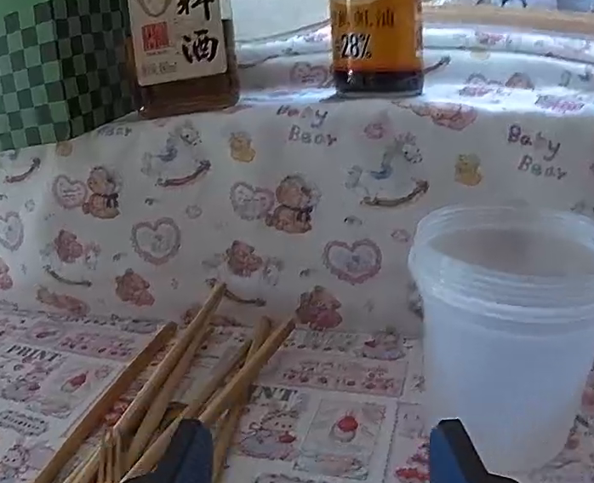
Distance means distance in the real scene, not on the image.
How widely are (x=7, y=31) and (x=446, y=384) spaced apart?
0.331m

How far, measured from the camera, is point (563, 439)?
21.1 cm

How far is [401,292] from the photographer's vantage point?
12.71 inches

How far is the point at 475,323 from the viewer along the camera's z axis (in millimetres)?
185

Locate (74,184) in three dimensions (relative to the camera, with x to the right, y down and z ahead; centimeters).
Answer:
(-15.5, -4.2, 34.0)

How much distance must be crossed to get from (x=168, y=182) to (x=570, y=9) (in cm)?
36.1

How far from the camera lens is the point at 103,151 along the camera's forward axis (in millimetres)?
328

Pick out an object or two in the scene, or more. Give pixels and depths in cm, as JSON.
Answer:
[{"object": "chopsticks", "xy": [151, 412], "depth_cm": 26.4}, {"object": "cup", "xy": [517, 344], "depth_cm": 18.0}]

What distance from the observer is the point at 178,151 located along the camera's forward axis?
1.047 ft

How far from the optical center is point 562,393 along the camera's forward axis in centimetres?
19.3

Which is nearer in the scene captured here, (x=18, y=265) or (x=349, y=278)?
(x=349, y=278)

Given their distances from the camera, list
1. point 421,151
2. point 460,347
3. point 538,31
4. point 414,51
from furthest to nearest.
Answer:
point 538,31 > point 414,51 > point 421,151 > point 460,347

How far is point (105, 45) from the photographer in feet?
1.094

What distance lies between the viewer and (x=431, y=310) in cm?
20.5

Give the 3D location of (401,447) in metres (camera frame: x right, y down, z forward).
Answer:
(0.051, 0.100, 0.236)

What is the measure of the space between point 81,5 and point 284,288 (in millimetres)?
235

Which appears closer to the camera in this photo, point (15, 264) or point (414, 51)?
point (414, 51)

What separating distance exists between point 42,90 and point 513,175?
0.955 feet
